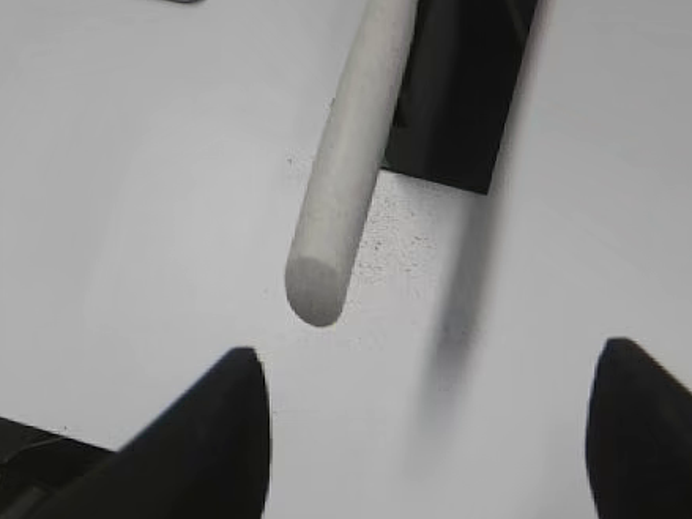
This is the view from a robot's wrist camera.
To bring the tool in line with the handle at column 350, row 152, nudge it left.
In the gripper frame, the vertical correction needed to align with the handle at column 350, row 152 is 0.005 m up.
